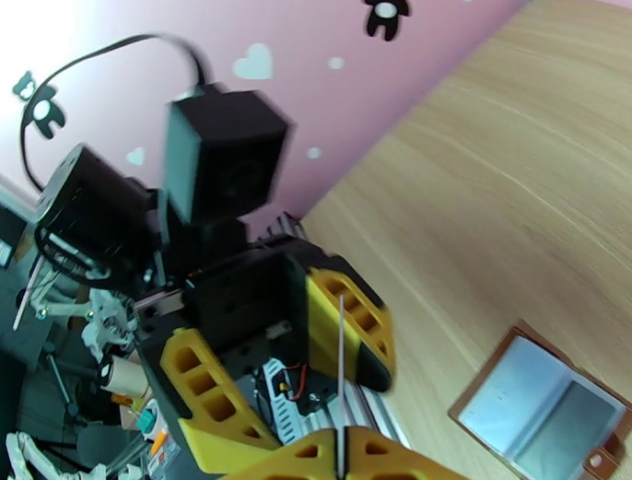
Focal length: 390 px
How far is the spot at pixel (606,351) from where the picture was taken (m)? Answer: approx. 0.25 m
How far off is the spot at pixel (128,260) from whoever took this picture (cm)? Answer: approx. 21 cm
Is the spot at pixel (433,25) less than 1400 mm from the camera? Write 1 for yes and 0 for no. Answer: 1
